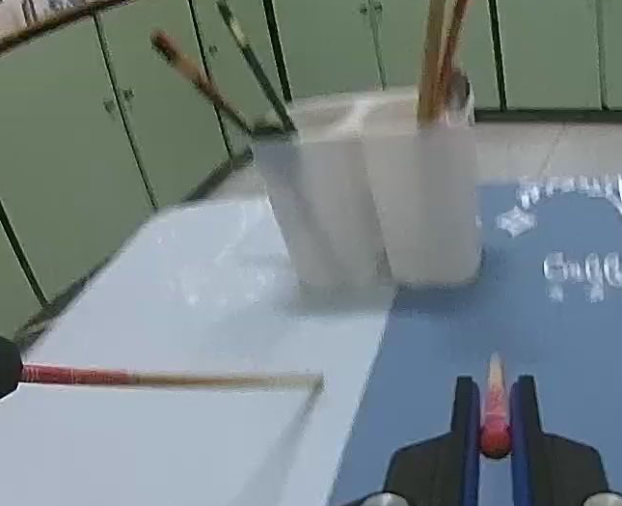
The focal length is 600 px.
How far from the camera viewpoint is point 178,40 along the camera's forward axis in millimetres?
1938

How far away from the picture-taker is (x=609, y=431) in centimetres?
26.0

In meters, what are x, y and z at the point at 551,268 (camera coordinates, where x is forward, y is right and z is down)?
(0.386, 0.166, 0.011)

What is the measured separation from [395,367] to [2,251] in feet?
4.82

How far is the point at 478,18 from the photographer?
74.28 inches

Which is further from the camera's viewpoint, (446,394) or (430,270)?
(430,270)

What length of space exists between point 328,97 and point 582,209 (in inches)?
80.98

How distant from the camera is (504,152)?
182.2 centimetres

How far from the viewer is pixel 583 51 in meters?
1.75

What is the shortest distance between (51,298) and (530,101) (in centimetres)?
171.7

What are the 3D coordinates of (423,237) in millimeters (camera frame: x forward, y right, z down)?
(393, 76, -11)

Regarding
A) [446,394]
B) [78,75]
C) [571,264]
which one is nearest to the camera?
[446,394]

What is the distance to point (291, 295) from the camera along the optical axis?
1.478 feet

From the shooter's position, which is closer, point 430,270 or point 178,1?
point 430,270

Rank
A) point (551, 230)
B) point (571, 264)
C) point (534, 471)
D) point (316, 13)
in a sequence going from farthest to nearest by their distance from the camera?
point (316, 13) > point (551, 230) > point (571, 264) > point (534, 471)

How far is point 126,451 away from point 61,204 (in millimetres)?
1441

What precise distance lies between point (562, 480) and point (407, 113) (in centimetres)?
35.0

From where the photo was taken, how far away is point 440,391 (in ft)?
1.06

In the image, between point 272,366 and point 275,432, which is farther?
point 272,366

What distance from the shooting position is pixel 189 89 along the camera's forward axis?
2.01 metres

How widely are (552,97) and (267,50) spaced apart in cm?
115.5

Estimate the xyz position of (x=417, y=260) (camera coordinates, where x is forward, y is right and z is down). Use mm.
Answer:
(406, 74, 5)

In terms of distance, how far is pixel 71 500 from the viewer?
1.073 ft
